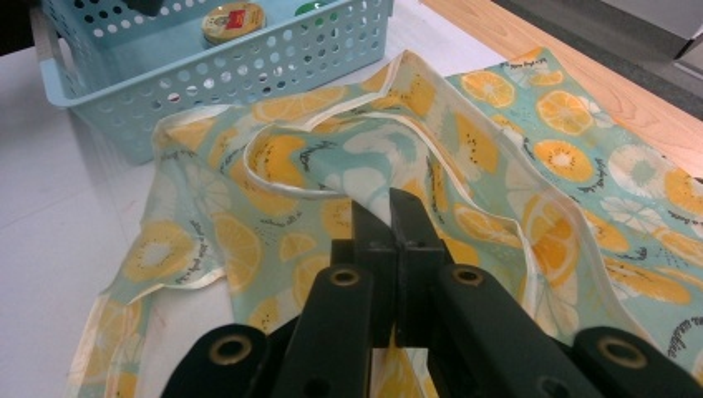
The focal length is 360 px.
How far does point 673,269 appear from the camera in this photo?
0.23m

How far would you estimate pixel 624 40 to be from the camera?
4.547ft

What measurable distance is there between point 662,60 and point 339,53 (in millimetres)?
1556

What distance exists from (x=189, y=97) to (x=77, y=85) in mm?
92

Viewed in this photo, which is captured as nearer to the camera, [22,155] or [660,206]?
[660,206]

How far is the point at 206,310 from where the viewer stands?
0.805 ft

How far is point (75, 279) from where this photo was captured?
10.36 inches

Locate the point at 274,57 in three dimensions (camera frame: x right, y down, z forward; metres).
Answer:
(-0.064, -0.119, 0.303)

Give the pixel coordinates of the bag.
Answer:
[513,150]

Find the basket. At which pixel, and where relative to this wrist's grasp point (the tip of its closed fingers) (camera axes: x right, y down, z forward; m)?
(249,67), offset (-0.093, -0.115, 0.185)

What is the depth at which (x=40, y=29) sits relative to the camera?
11.50 inches

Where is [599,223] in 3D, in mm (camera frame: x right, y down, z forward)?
(178, 17, 256)

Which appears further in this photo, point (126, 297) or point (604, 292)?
point (126, 297)

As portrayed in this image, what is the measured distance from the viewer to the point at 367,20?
1.075ft

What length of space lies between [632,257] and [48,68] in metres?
0.43

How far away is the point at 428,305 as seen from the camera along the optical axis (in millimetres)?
79

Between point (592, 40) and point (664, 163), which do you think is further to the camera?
point (592, 40)

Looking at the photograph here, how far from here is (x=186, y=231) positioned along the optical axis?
26.2cm

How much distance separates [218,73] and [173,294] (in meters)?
0.17
